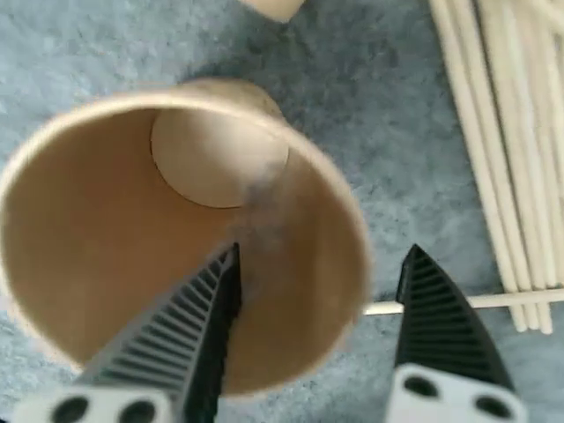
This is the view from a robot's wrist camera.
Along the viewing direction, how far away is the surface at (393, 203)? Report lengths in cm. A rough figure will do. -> 18 cm
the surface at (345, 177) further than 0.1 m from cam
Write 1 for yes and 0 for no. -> 1
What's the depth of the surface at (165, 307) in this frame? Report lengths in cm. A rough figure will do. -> 10 cm
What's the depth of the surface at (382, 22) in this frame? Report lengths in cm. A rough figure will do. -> 14 cm
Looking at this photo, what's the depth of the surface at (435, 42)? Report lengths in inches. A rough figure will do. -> 6 in
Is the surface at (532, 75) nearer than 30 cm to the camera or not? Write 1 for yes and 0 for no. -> 1
